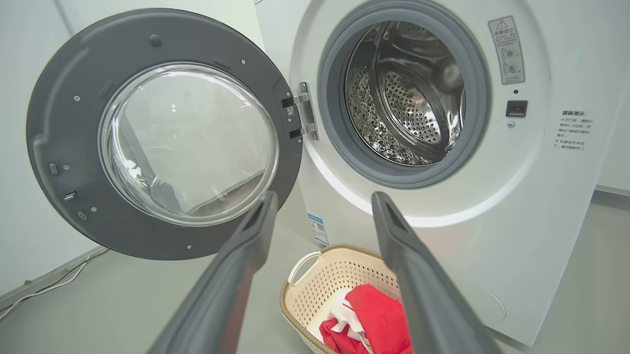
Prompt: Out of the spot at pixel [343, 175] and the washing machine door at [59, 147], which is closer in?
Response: the washing machine door at [59, 147]

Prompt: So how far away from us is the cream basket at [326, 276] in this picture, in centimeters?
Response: 59.6 centimeters

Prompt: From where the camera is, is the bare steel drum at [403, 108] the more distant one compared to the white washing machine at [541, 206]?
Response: yes

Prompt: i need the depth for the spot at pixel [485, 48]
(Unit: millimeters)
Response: 288 millimeters

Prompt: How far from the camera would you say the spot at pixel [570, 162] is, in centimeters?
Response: 26.5 centimeters

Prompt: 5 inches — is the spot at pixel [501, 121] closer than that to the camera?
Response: no

